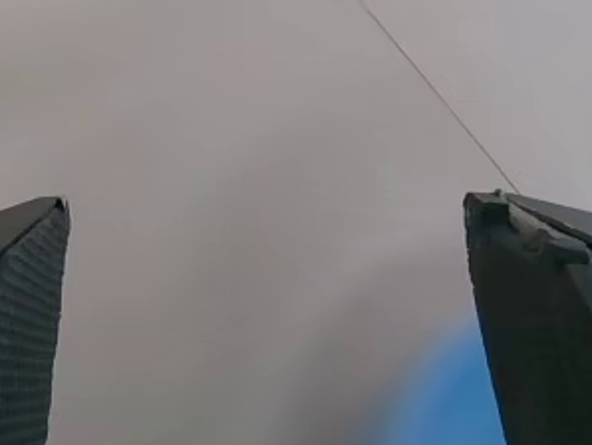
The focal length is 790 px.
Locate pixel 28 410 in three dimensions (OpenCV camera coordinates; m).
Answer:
(-0.028, 0.019, 0.080)

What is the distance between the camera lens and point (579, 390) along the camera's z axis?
0.08 metres

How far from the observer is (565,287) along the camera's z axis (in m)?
0.08

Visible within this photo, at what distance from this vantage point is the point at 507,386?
0.09m

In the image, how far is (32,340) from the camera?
0.268 feet

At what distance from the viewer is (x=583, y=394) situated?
0.07 metres

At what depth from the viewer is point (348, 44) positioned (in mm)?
278

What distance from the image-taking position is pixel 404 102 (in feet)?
0.93

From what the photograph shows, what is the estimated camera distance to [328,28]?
0.902ft

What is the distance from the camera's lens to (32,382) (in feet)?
0.27
